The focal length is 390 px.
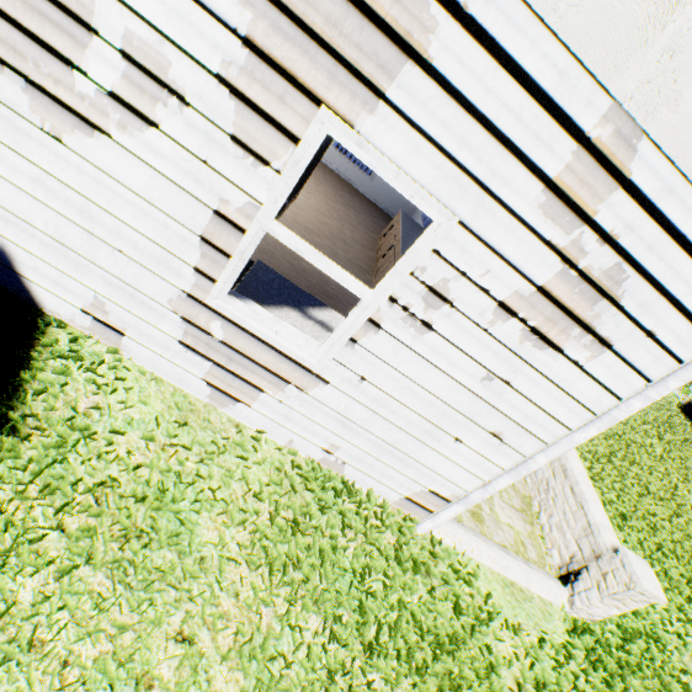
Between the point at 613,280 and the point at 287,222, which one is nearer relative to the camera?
the point at 613,280

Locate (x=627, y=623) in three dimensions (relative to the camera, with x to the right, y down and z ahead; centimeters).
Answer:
(376, 371, 534)

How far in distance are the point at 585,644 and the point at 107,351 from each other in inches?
234

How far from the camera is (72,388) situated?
2.95 meters

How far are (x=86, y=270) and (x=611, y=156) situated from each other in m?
3.54

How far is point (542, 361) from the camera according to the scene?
9.70 feet

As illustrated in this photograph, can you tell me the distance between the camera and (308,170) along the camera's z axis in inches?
101

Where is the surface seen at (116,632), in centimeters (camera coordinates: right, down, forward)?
(-129, 161, 225)

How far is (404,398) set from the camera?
3.31 metres

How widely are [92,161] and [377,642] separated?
398cm

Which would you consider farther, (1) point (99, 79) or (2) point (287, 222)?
(2) point (287, 222)

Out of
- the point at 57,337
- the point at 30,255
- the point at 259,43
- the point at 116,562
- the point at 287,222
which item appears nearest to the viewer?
the point at 259,43

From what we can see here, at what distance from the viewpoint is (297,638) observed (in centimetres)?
277

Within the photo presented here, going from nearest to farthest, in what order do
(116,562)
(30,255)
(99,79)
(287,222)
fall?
(99,79)
(116,562)
(30,255)
(287,222)

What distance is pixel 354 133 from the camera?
2220mm

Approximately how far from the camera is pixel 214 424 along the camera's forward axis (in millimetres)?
3552

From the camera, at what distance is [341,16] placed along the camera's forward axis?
194cm

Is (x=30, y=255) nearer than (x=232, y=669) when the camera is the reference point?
No

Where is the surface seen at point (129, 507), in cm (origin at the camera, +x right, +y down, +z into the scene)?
(-141, 105, 259)

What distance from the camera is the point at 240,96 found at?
7.19 feet

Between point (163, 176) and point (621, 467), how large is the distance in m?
11.6

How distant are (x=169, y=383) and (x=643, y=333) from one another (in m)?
3.75

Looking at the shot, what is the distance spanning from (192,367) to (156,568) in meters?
1.49
